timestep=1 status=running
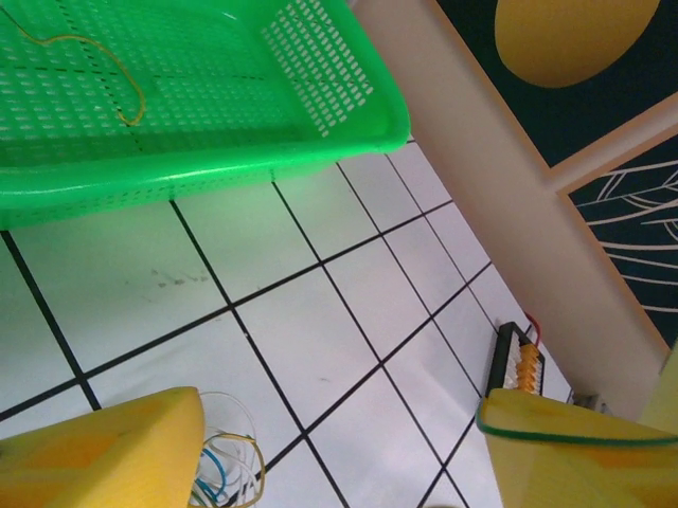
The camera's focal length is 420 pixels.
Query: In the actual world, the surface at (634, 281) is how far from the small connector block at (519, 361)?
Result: Somewhere around 215 millimeters.
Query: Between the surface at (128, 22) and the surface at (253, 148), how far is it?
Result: Somewhere around 209 millimeters.
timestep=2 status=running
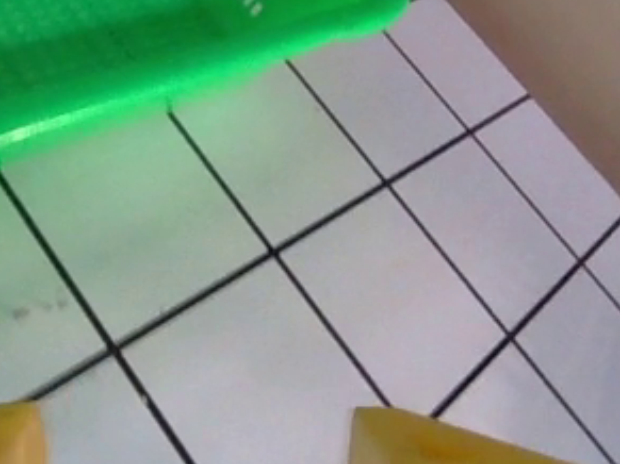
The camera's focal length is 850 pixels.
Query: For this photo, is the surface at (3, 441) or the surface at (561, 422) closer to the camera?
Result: The surface at (3, 441) sits closer.
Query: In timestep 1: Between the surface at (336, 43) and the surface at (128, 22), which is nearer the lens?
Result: It looks like the surface at (128, 22) is nearer.
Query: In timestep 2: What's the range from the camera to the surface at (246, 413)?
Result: Close to 343 millimeters.
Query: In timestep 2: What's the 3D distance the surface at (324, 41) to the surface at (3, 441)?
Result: 276 millimeters
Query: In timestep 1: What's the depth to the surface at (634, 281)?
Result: That's 543 millimeters.
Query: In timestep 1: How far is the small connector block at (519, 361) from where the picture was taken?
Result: 469 millimeters.
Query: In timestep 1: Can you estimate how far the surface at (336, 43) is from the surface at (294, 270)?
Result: My estimate is 224 millimeters.
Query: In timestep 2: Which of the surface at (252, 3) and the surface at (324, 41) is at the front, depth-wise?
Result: The surface at (324, 41), it seems.
